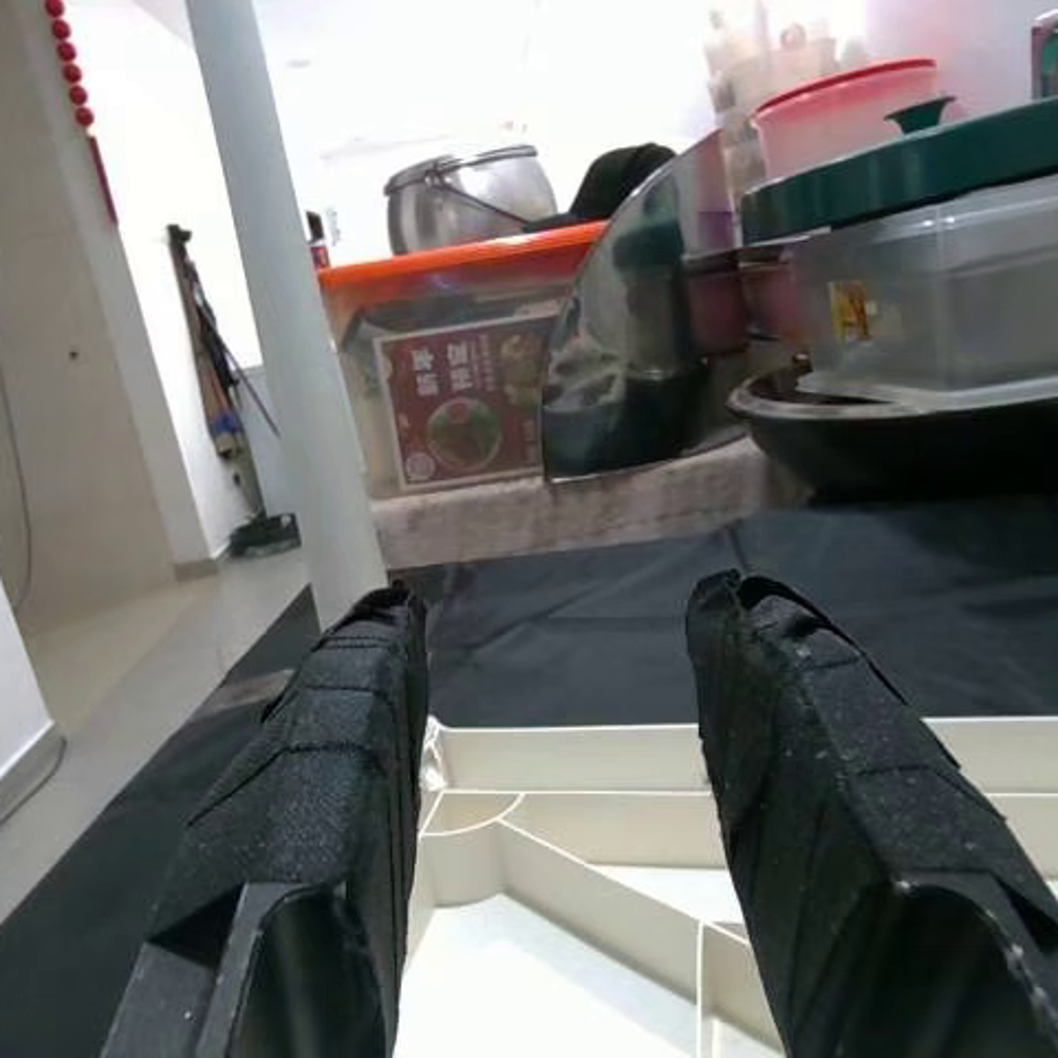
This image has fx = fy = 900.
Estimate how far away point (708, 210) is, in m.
1.060
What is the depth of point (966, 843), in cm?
6.1
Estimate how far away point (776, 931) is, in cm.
7.7
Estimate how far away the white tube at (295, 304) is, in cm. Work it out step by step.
Real size ~ 2.8 cm
Edge pixels: (254, 313), (319, 299)
Size in the image = sqrt((319 - 254)**2 + (313 - 299)**2) = 66 px
Distance from the camera = focal length * real size / size in the image = 900 * 2.8 / 66 = 38.2 cm
